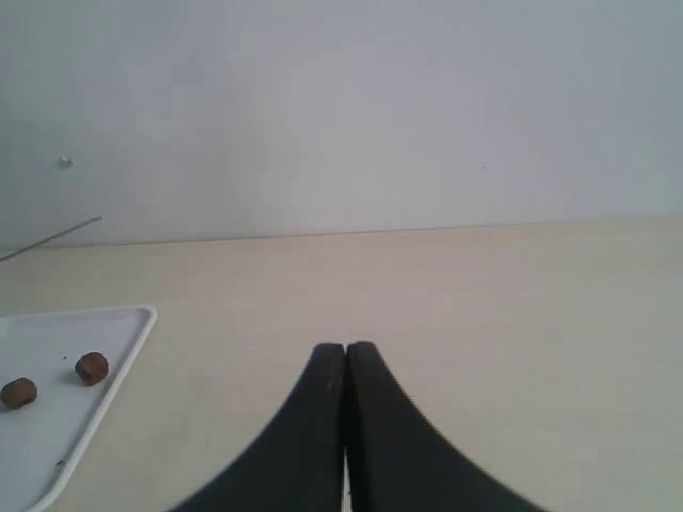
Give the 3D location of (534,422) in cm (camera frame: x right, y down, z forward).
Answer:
(14.0, 13.6, 38.2)

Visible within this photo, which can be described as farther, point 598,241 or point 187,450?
point 598,241

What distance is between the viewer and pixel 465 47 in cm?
59.2

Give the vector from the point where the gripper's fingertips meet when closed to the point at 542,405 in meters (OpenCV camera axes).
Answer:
(0.150, 0.094, 0.276)

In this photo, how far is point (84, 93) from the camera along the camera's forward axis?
2.138 feet

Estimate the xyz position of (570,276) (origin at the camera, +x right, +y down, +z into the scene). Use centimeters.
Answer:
(24.6, 4.5, 56.4)

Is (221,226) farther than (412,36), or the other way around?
(221,226)

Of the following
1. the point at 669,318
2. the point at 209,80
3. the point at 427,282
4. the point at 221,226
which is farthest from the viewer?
the point at 221,226

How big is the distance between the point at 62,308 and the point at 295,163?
31.4 cm

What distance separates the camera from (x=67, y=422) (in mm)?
413

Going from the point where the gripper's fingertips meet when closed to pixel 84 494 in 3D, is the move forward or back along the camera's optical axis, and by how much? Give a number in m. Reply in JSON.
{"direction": "forward", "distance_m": 0.235}

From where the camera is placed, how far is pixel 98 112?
2.170 feet

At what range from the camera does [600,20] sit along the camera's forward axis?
22.35 inches

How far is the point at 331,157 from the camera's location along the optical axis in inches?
26.22

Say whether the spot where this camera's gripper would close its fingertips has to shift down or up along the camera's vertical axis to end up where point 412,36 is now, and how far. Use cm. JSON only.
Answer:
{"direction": "up", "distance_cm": 25.5}

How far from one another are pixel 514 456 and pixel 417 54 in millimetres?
430

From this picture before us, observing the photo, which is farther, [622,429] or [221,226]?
[221,226]

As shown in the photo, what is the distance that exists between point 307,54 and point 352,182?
0.546 ft

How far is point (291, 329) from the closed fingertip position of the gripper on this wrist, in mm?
401

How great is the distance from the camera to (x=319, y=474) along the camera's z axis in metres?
0.068

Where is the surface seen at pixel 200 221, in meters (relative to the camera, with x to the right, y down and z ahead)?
(-0.192, -0.018, 0.726)

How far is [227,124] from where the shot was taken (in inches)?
25.80

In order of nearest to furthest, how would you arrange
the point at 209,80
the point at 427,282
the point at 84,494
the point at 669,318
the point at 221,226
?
the point at 84,494, the point at 669,318, the point at 427,282, the point at 209,80, the point at 221,226

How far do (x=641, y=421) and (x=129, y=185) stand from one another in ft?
2.060

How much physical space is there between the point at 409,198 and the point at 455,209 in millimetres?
62

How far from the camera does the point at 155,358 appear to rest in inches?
19.04

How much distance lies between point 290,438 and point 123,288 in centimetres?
58.7
